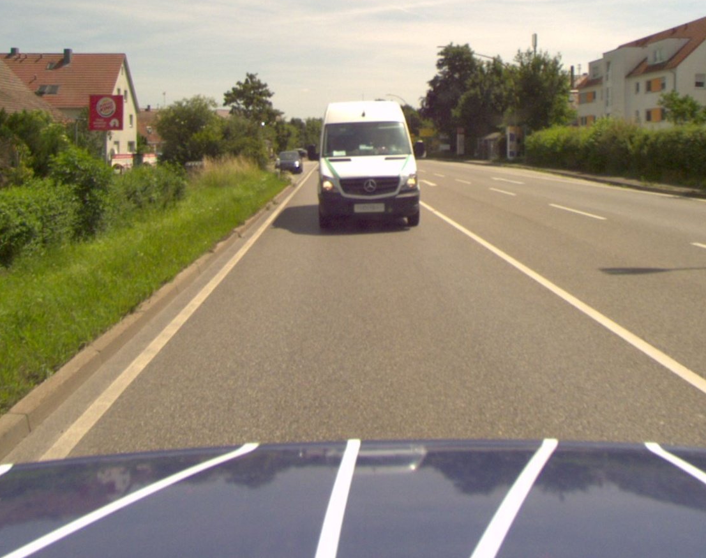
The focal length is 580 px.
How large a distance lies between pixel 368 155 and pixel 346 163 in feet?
2.01

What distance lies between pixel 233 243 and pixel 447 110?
218 ft

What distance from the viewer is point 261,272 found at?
807cm

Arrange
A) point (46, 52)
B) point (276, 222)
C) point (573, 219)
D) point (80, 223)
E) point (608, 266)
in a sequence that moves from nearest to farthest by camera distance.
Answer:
point (608, 266) < point (80, 223) < point (573, 219) < point (276, 222) < point (46, 52)

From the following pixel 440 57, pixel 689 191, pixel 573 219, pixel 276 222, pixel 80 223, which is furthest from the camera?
pixel 440 57

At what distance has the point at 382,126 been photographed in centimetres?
1220

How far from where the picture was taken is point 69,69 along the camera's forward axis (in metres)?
56.5

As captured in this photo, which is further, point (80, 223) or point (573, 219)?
point (573, 219)

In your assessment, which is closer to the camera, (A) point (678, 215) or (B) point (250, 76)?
(A) point (678, 215)

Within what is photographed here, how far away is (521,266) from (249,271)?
146 inches

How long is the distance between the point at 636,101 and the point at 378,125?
53524 millimetres

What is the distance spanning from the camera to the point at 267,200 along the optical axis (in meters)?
16.3

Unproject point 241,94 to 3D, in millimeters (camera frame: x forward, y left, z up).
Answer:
(47324, 9449, 15535)

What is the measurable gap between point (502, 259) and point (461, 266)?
0.78 m

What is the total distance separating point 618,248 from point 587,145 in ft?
66.3

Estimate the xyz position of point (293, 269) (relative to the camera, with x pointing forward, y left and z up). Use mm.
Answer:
(8248, 816, 156)

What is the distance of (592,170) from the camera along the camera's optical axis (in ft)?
93.4

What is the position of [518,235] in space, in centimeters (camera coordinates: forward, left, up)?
(1052, -298, 79)

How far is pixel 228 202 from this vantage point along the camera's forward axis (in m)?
15.0

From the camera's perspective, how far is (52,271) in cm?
856

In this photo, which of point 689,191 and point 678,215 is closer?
point 678,215

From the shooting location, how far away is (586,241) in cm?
973

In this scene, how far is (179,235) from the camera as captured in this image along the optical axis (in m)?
9.72
